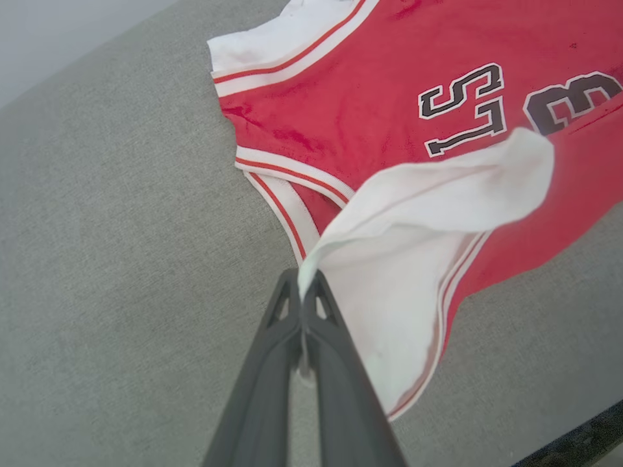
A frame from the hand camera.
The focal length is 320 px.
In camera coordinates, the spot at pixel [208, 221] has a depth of 24.9 centimetres.
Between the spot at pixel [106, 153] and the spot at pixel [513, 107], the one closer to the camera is the spot at pixel [513, 107].
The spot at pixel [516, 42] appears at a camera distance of 24.1 centimetres.
